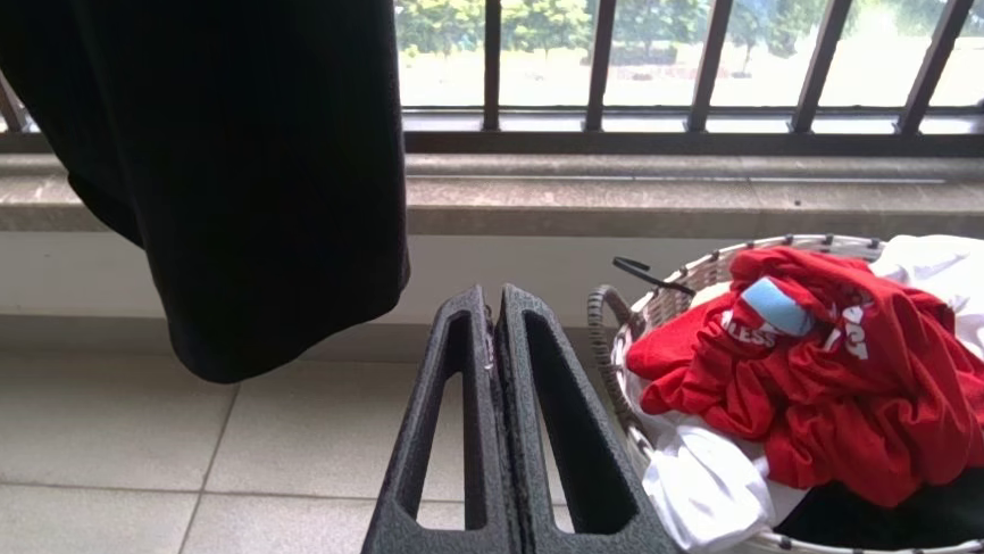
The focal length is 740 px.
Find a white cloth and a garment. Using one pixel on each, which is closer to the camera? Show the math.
White cloth: pixel (967, 271), depth ≈ 63.4 cm
Garment: pixel (816, 362), depth ≈ 50.5 cm
Comparison: 50.5 < 63.4
Closer to the camera: garment
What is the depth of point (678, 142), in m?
0.903
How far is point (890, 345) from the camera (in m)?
0.478
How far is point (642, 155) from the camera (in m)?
0.918
